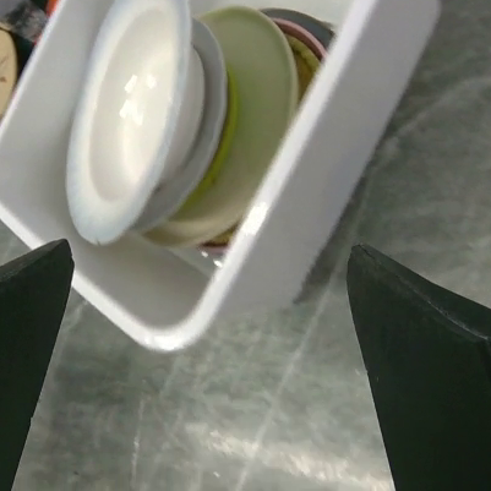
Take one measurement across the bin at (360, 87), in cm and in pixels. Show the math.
Real size ≈ 29.0 cm
Edge pixels: (54, 15), (367, 162)
Apparent size = √((367 − 54)² + (162 − 15)²) = 346 px
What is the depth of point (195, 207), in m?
0.386
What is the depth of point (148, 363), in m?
0.481
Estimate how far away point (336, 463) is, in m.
0.364
